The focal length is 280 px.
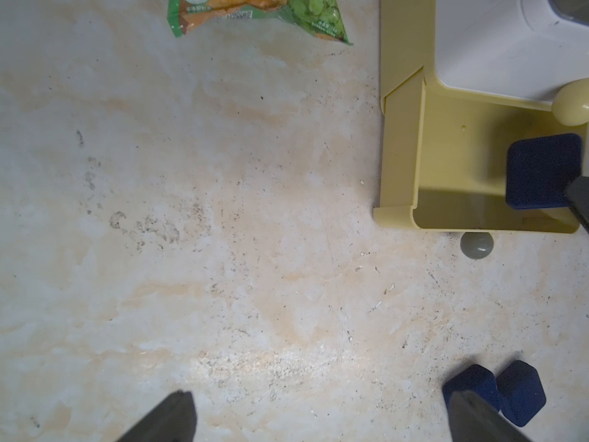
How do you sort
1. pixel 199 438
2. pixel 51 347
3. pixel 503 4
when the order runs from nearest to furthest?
pixel 503 4, pixel 51 347, pixel 199 438

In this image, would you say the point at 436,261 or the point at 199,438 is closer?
the point at 199,438

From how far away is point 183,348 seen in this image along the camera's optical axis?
0.743 ft

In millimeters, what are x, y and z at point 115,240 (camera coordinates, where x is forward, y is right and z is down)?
(215, -132, 14)

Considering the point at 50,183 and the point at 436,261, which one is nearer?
the point at 50,183

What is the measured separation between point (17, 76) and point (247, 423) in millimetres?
295

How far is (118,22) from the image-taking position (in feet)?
0.705

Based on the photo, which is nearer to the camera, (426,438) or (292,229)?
(292,229)

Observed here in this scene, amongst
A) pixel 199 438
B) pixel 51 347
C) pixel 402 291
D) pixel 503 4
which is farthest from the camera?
pixel 402 291

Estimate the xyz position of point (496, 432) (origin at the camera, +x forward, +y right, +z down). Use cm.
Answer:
(6.4, 5.2, 5.1)

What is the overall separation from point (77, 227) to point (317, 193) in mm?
184

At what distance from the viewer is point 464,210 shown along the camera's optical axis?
280 mm

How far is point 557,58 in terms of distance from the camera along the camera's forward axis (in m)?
0.154

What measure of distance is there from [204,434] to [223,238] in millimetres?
159

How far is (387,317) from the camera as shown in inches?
10.68

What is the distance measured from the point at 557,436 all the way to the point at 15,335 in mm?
617

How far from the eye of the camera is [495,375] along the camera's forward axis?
30.9cm

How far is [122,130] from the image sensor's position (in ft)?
0.708

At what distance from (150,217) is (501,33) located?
0.250 meters

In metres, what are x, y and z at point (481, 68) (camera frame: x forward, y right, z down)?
(0.168, 0.114, -0.087)

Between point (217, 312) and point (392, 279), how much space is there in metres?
0.170

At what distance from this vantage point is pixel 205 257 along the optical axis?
9.05 inches

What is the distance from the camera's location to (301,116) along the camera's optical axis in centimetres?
24.7
